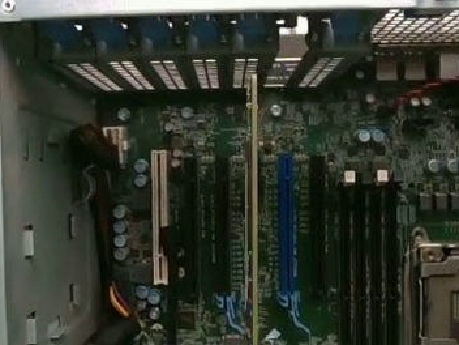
which nearer the point at (14,29) vs the point at (106,90)	The point at (14,29).
the point at (89,267) ↔ the point at (370,149) distance	19 cm.
z offset the point at (89,267) from the point at (224,69)	4 cm.
the point at (370,149) distance from viewpoint	34 cm.
viewer distance to the point at (112,130)	31 cm.
